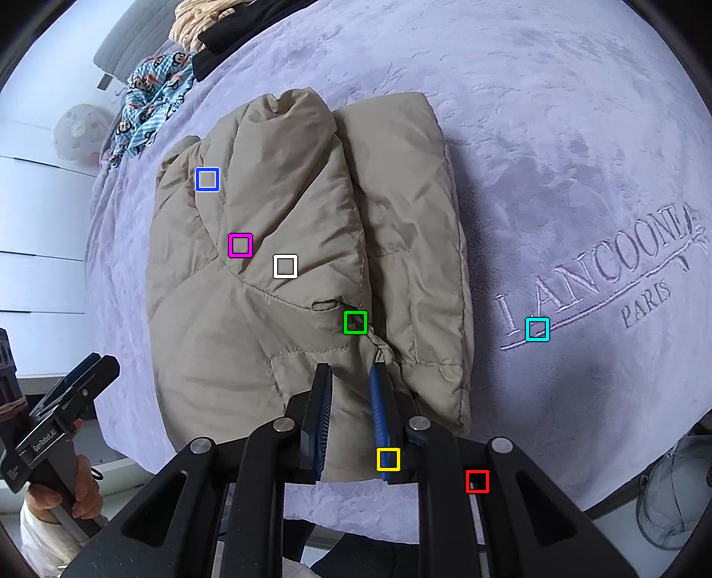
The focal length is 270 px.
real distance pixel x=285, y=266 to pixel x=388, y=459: 10.2 centimetres
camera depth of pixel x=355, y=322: 13.6 centimetres
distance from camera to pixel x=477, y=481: 6.2 centimetres
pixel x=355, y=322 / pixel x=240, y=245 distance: 7.7 centimetres
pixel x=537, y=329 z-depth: 14.5 centimetres
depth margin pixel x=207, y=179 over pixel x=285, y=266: 2.5 centimetres
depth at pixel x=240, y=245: 14.4 centimetres
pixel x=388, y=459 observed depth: 6.7 centimetres
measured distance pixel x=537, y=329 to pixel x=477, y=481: 12.2 centimetres
